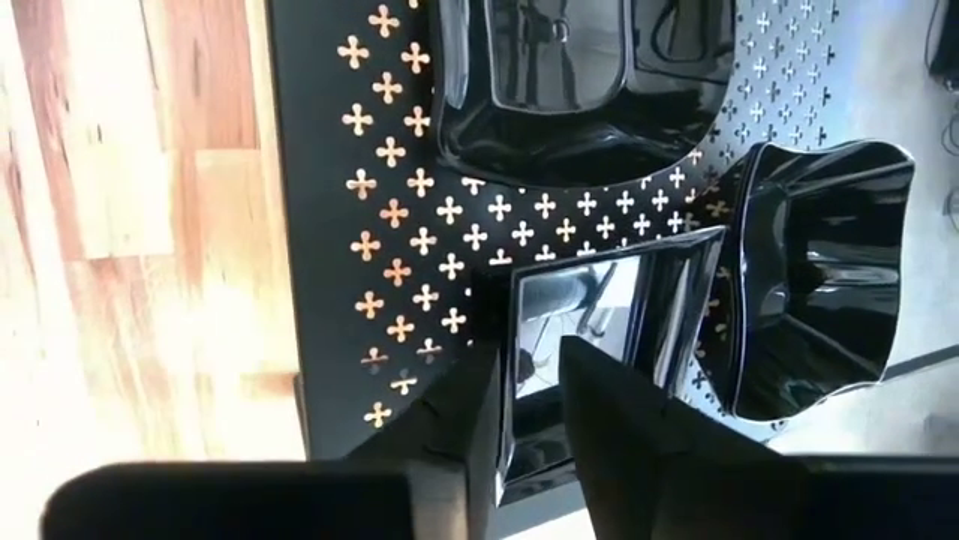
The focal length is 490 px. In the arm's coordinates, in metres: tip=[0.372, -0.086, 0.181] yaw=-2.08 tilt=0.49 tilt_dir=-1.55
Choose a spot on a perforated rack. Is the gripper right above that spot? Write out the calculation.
Perforated rack: pixel (405, 239)
Going straight down, the gripper lands at: (468, 319)
Gap right in the image ≈ -0.019 m
Gap up in the image ≈ 0.024 m
Image right, in the arm's axes = (cos(yaw), sin(yaw)) = (cos(-2.08), sin(-2.08)) = (-0.487, -0.873)
Image up, in the arm's axes = (-sin(yaw), cos(yaw)) = (0.873, -0.487)
Move = gap right × image right + gap up × image up = -0.019 × (-0.487, -0.873) + 0.024 × (0.873, -0.487) = (0.030, 0.005) m
New position = tip + move = (0.372, -0.086) + (0.030, 0.005) = (0.402, -0.081) m
Distance to move = √(0.030² + 0.005²) = 0.030 m
Lined up (within 0.02 m)? 0.030 ≥ 0.02, so no
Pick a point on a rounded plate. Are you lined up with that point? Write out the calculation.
Rounded plate: pixel (577, 75)
Going straight down, the gripper lands at: (468, 319)
Gap right in the image ≈ 0.027 m
Gap up in the image ≈ 0.069 m
Image right, in the arm's axes = (cos(yaw), sin(yaw)) = (cos(-2.08), sin(-2.08)) = (-0.487, -0.873)
Image up, in the arm's axes = (-sin(yaw), cos(yaw)) = (0.873, -0.487)
Move = gap right × image right + gap up × image up = 0.027 × (-0.487, -0.873) + 0.069 × (0.873, -0.487) = (0.047, -0.057) m
New position = tip + move = (0.372, -0.086) + (0.047, -0.057) = (0.419, -0.143) m
Distance to move = √(0.047² + (-0.057)²) = 0.074 m
Lined up (within 0.02 m)? 0.074 ≥ 0.02, so no
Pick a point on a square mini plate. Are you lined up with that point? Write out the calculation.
Square mini plate: pixel (601, 324)
Going straight down, the gripper lands at: (468, 319)
Gap right in the image ≈ 0.035 m
Gap up in the image ≈ -0.001 m
Image right, in the arm's axes = (cos(yaw), sin(yaw)) = (cos(-2.08), sin(-2.08)) = (-0.487, -0.873)
Image up, in the arm's axes = (-sin(yaw), cos(yaw)) = (0.873, -0.487)
Move = gap right × image right + gap up × image up = 0.035 × (-0.487, -0.873) + (-0.001) × (0.873, -0.487) = (-0.018, -0.030) m
New position = tip + move = (0.372, -0.086) + (-0.018, -0.030) = (0.354, -0.116) m
Distance to move = √((-0.018)² + (-0.030)²) = 0.035 m
Lined up (within 0.02 m)? 0.035 ≥ 0.02, so no
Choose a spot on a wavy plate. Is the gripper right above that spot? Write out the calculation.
Wavy plate: pixel (817, 285)
Going straight down, the gripper lands at: (468, 319)
Gap right in the image ≈ 0.146 m
Gap up in the image ≈ 0.003 m
Image right, in the arm's axes = (cos(yaw), sin(yaw)) = (cos(-2.08), sin(-2.08)) = (-0.487, -0.873)
Image up, in the arm's axes = (-sin(yaw), cos(yaw)) = (0.873, -0.487)
Move = gap right × image right + gap up × image up = 0.146 × (-0.487, -0.873) + 0.003 × (0.873, -0.487) = (-0.068, -0.129) m
New position = tip + move = (0.372, -0.086) + (-0.068, -0.129) = (0.304, -0.215) m
Distance to move = √((-0.068)² + (-0.129)²) = 0.146 m
Lined up (within 0.02 m)? 0.146 ≥ 0.02, so no
